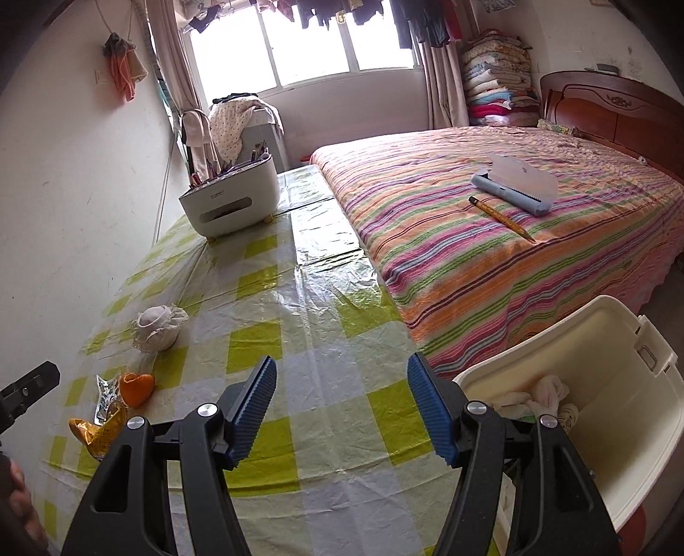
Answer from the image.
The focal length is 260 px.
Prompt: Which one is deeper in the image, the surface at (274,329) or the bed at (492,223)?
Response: The bed at (492,223)

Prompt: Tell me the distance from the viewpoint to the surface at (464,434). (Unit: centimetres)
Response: 6.6 centimetres

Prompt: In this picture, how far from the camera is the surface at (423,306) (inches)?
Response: 10.0 inches

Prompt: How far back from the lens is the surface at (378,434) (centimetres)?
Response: 14.3 centimetres

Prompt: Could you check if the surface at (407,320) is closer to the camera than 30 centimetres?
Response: Yes

